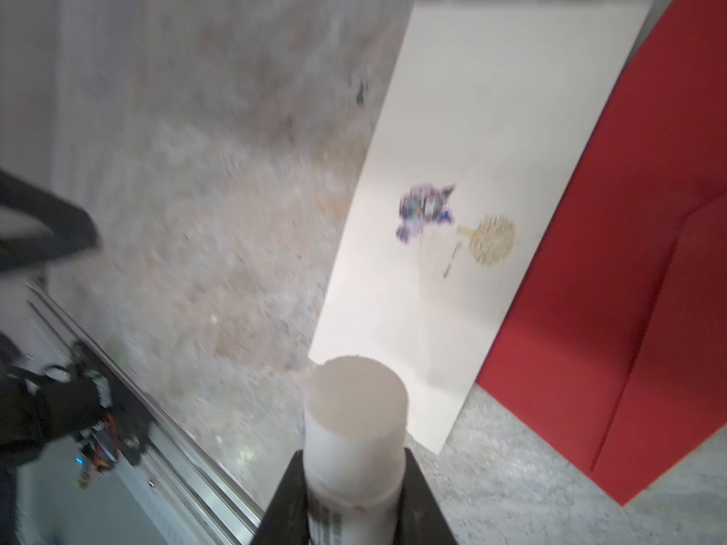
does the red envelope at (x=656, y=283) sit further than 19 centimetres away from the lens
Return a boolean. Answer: False
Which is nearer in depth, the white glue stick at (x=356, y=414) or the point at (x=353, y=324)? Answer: white glue stick at (x=356, y=414)
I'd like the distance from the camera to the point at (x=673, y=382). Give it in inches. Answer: 5.4
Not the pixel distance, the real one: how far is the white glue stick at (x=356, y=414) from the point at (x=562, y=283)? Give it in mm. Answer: 137
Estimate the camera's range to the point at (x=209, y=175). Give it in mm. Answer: 281
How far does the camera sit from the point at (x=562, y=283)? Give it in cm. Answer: 15.5
